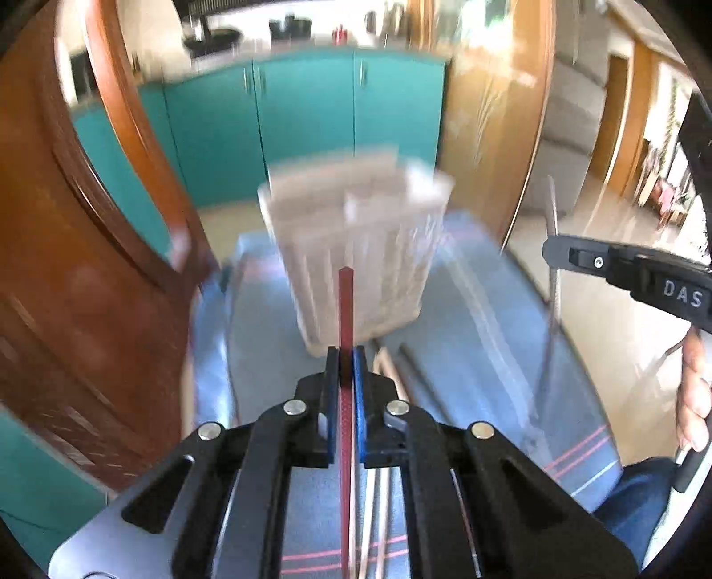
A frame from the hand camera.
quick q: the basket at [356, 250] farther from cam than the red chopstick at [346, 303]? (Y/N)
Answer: Y
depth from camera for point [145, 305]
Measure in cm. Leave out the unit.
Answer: 18
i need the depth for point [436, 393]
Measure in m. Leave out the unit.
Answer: 0.25
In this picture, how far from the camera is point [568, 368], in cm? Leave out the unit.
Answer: 23
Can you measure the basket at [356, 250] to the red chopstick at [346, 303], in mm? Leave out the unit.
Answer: 101
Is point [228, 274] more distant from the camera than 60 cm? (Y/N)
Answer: N
